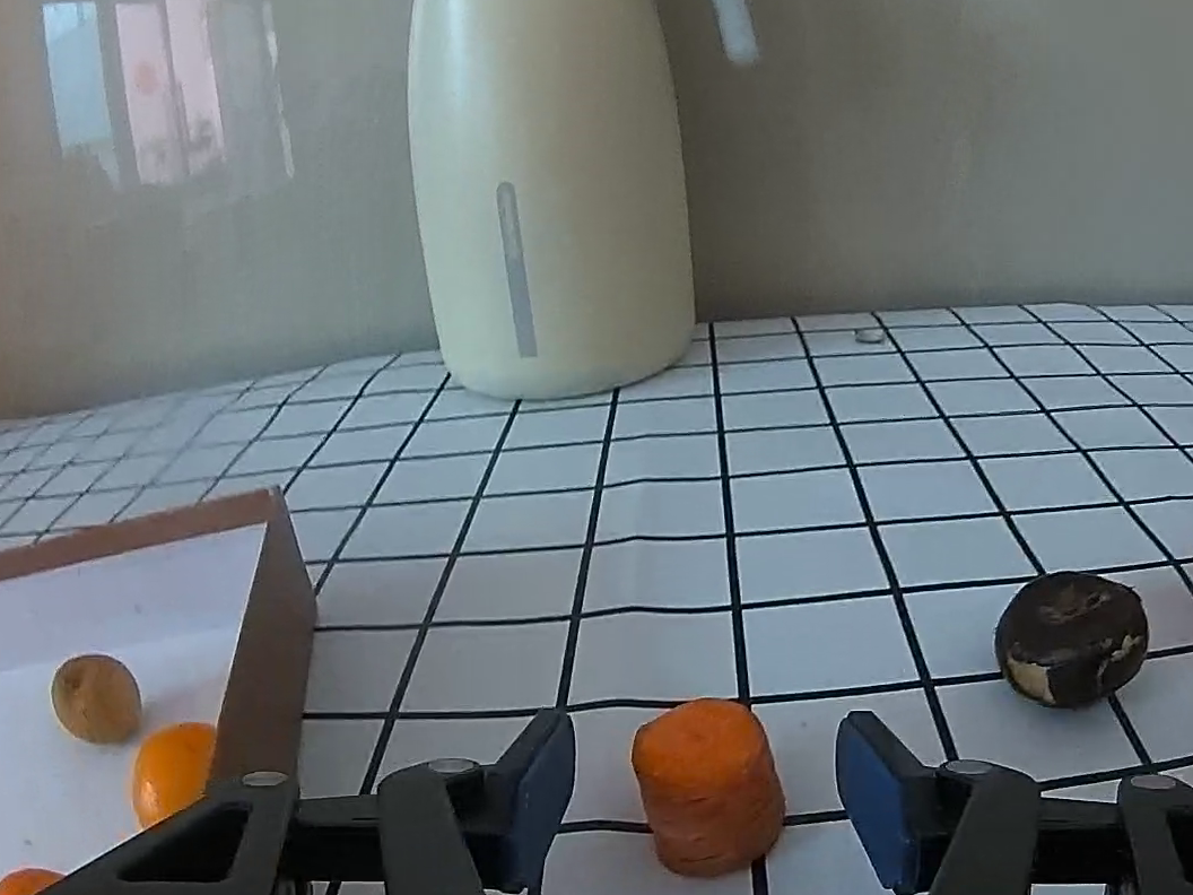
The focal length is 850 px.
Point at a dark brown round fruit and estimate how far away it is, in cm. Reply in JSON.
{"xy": [1072, 636], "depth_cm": 18.4}
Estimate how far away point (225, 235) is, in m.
0.45
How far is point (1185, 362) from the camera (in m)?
0.39
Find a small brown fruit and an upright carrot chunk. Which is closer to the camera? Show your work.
Small brown fruit: pixel (96, 698), depth ~ 18.4 cm
Upright carrot chunk: pixel (708, 789), depth ~ 15.5 cm
Compare the depths: 15.5 < 18.4
Closer: upright carrot chunk
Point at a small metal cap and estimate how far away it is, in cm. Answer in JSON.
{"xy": [869, 335], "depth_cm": 43.4}
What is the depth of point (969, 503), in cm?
28.3
